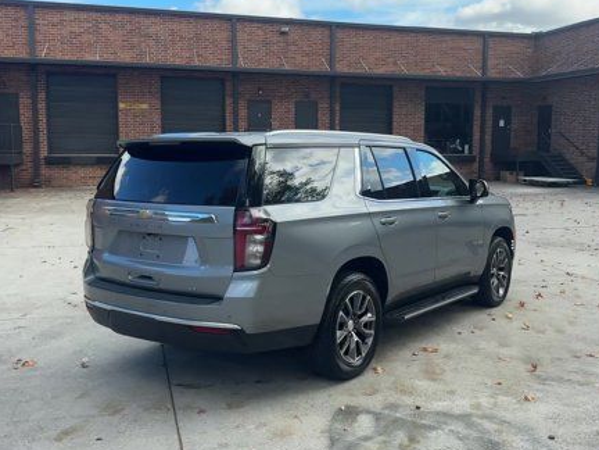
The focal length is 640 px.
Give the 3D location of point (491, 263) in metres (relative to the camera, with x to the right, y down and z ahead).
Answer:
(1.96, 0.39, 6.43)

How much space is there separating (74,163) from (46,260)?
1324 centimetres

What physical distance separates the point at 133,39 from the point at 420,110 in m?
11.1

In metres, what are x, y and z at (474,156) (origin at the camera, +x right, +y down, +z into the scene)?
(7.20, -2.82, 25.67)

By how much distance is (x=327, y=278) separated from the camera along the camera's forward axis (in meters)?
4.27

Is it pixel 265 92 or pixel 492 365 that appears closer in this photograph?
pixel 492 365

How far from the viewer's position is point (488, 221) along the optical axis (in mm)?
6251

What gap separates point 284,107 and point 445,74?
6621 mm

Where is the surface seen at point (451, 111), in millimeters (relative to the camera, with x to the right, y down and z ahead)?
(6181, -4599, 25452)

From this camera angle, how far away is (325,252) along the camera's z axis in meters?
4.23

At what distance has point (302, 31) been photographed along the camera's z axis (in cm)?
2324

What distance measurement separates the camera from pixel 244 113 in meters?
22.9

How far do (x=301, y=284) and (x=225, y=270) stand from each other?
0.51 meters

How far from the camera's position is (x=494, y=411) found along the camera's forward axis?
4070 millimetres

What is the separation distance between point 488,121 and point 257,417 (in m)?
23.9

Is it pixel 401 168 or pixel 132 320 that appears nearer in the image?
pixel 132 320

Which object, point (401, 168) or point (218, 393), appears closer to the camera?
point (218, 393)

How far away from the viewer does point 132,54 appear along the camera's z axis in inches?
847

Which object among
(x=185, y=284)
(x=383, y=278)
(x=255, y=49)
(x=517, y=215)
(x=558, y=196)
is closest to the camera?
(x=185, y=284)

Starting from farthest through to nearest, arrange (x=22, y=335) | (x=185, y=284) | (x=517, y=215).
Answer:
1. (x=517, y=215)
2. (x=22, y=335)
3. (x=185, y=284)

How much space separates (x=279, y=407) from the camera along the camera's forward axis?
4159 millimetres

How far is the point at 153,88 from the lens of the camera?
859 inches

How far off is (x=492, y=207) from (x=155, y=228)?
3632 millimetres
